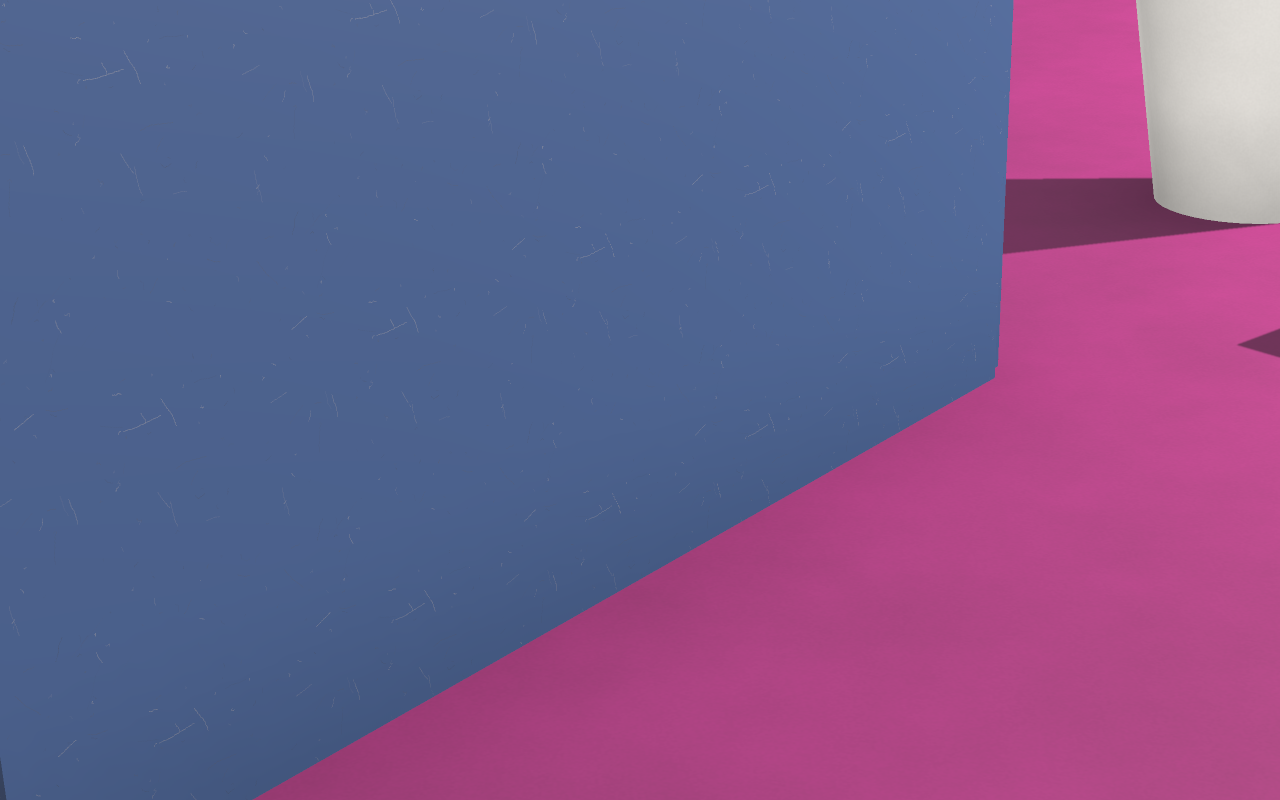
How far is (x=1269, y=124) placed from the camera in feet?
2.057

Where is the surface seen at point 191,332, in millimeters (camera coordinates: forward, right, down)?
(317, -67, -10)

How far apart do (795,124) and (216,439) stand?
156 mm

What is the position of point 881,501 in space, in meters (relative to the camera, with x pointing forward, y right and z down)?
(0.456, 0.052, 0.022)

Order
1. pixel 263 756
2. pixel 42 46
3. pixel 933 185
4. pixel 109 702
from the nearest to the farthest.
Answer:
pixel 42 46 < pixel 109 702 < pixel 263 756 < pixel 933 185

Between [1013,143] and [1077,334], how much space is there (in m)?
0.201

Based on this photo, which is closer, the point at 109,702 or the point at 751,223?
the point at 109,702

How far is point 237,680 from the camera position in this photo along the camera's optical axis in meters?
0.340

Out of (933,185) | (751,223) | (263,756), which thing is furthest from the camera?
(933,185)

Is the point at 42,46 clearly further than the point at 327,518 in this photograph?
No

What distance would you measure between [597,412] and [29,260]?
134 mm

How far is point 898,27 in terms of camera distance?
1.493 ft

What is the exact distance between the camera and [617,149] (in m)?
0.388

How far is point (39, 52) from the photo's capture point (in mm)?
286

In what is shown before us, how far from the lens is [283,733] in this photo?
0.351 metres

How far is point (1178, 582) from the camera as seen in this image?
41.6 centimetres

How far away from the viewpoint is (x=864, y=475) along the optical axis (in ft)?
1.539

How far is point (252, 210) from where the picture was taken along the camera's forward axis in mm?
322

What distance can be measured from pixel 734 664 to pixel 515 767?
0.169 ft

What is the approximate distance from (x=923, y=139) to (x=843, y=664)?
0.139 metres

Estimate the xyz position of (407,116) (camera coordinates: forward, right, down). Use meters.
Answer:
(0.343, -0.037, -0.046)

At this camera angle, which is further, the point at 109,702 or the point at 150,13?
the point at 109,702

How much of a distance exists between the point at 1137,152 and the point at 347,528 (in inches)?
17.47
